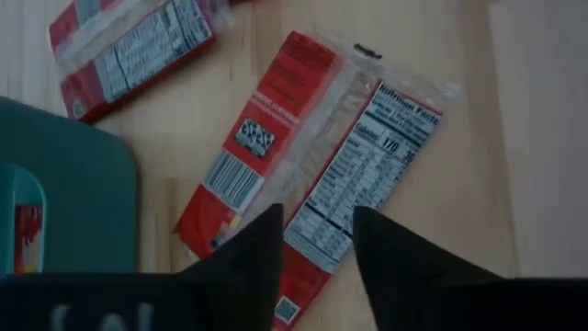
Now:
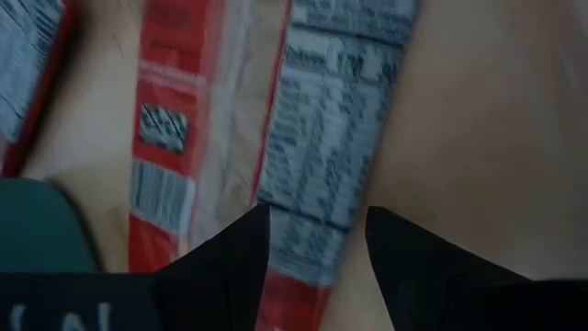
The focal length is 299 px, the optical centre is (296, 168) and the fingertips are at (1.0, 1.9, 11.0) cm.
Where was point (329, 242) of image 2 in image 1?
[342, 244]
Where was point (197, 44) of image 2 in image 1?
[303, 100]
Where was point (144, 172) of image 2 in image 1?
[227, 161]
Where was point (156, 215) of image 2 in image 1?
[224, 194]
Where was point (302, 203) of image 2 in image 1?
[333, 214]
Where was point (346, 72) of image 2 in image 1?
[387, 149]
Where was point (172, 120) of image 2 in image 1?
[263, 136]
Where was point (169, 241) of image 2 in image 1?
[226, 214]
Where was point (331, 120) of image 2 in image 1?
[368, 172]
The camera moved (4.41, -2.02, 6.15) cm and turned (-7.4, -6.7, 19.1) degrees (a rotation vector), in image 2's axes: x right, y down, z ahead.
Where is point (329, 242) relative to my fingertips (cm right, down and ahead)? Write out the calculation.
In image 1: (342, 244)
Lens distortion: small
Without the rotation = (342, 244) rotated by (7.4, 6.7, -19.1) degrees = (393, 181)
Parallax in x = 393 - 329 = 64 px
Pixels from centre = 393 - 296 = 97 px
Depth = (focal length · move right - pixels from centre · move ahead) / parallax = (299 · 4.41 - 97 · 6.15) / 64 = (1318.59 - 596.55) / 64 = 722.04 / 64 = 11.3 cm
Right of the camera = (x - centre x) · depth / focal length = (329 - 296) · 11.3 / 299 = 1.2 cm
Down from the camera = (y - centre y) · depth / focal length = (242 - 168) · 11.3 / 299 = 2.8 cm
Offset = (right, down, depth) - fingertips = (1.2, 2.8, 11.3) - (1.0, 1.9, 11.0) = (0.2, 0.9, 0.3) cm
Between the fingers? yes
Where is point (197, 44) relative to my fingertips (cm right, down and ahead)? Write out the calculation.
In image 1: (303, 100)
Lens distortion: small
Without the rotation = (303, 100) rotated by (7.4, 6.7, -19.1) degrees = (308, 54)
Parallax in x = 308 - 197 = 111 px
Pixels from centre = 308 - 296 = 12 px
Depth = (focal length · move right - pixels from centre · move ahead) / parallax = (299 · 4.41 - 12 · 6.15) / 111 = (1318.59 - 73.8) / 111 = 1244.79 / 111 = 11.2 cm
Right of the camera = (x - centre x) · depth / focal length = (197 - 296) · 11.2 / 299 = -3.7 cm
Down from the camera = (y - centre y) · depth / focal length = (44 - 168) · 11.2 / 299 = -4.6 cm
Offset = (right, down, depth) - fingertips = (-3.7, -4.6, 11.2) - (1.0, 1.9, 11.0) = (-4.7, -6.5, 0.2) cm
Between the fingers? no
